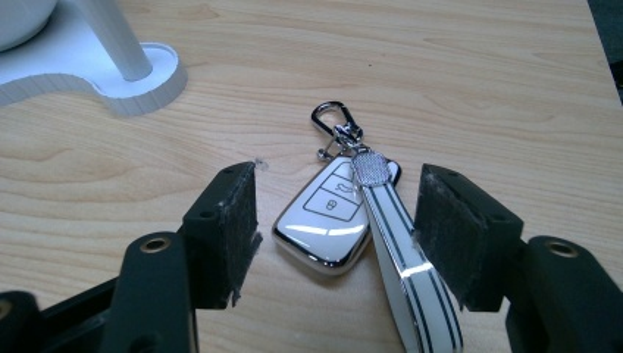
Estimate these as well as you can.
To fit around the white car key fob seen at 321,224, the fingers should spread 40 mm.
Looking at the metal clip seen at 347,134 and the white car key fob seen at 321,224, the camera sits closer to the white car key fob.
